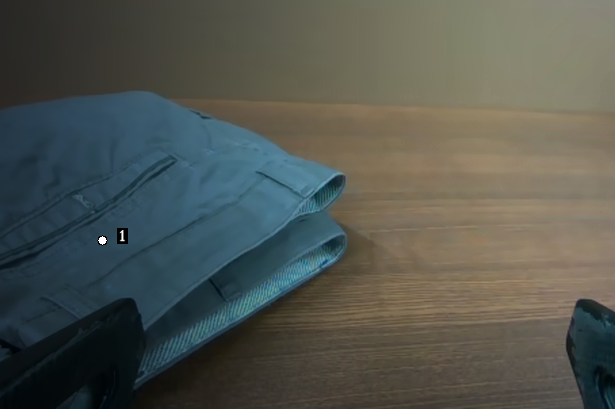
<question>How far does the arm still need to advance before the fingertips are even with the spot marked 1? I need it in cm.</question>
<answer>14.8 centimeters</answer>
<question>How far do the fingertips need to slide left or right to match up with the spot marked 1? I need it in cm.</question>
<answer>15.7 centimeters left</answer>
